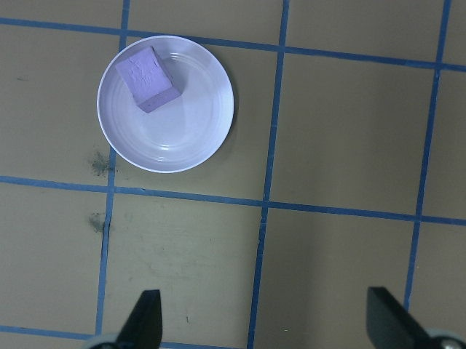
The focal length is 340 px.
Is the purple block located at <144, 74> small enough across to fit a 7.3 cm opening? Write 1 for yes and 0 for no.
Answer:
1
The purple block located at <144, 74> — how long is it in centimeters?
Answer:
7.8
